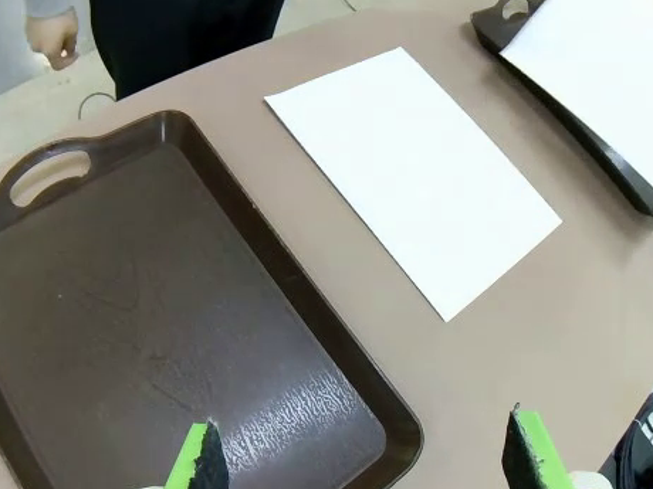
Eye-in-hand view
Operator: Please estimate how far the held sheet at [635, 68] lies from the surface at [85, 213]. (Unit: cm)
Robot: 59.9
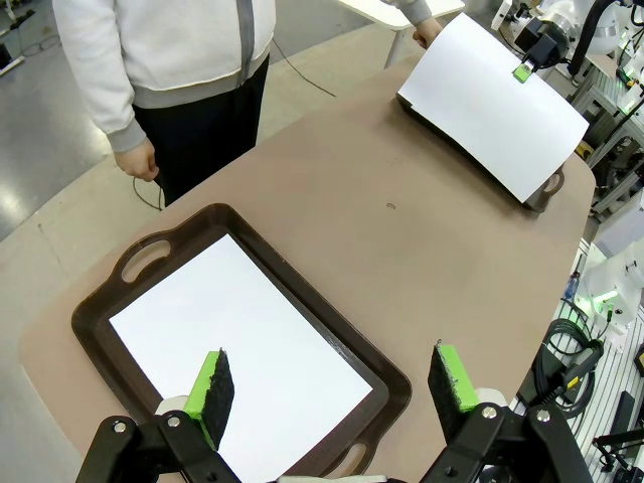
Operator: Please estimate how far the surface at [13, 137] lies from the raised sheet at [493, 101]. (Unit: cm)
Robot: 233.8
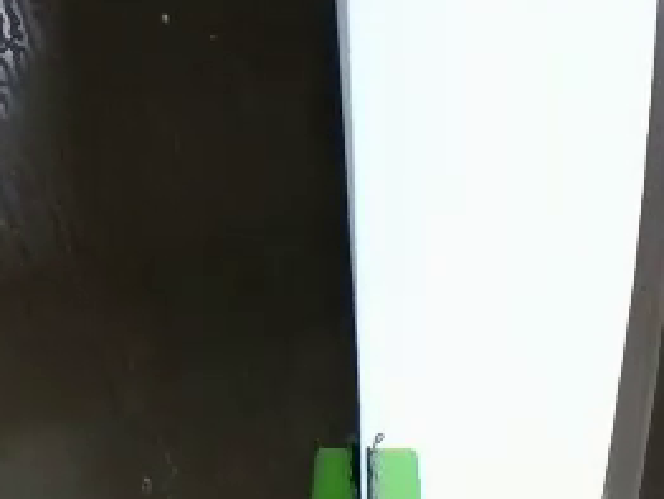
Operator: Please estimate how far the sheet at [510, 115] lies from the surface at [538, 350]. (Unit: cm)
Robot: 7.7
